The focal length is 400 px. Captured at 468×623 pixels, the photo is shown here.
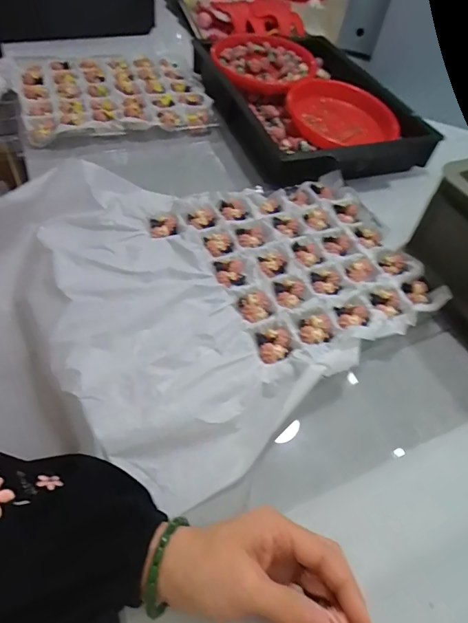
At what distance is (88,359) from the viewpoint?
1.118 feet

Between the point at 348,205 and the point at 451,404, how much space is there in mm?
278

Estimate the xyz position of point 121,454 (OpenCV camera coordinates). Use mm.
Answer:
(-86, 109, 305)

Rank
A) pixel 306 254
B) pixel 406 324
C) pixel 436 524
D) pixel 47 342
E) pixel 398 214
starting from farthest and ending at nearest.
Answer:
pixel 398 214
pixel 306 254
pixel 406 324
pixel 47 342
pixel 436 524

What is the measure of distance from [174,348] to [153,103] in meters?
0.47

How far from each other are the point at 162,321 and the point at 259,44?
2.080ft

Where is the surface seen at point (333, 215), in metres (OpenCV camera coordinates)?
(0.126, -0.121, 0.504)

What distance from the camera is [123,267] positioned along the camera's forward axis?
1.339ft

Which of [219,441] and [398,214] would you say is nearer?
[219,441]

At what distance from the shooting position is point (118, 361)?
0.34m

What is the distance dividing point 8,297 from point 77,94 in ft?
1.28

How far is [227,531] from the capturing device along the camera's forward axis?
0.24 m

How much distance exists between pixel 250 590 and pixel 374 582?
120 millimetres

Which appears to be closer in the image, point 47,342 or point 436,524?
point 436,524

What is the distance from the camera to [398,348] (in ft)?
1.38

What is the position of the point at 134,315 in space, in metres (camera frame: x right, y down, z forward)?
(-0.092, 0.004, 0.371)

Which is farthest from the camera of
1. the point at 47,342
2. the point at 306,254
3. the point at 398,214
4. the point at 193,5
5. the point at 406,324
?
the point at 193,5

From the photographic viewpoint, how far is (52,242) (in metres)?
0.41

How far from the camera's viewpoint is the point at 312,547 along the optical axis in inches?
9.40

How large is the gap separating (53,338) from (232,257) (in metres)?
0.20

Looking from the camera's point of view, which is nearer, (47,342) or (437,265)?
(47,342)

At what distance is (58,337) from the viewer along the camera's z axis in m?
0.35

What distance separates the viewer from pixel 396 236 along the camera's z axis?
606mm
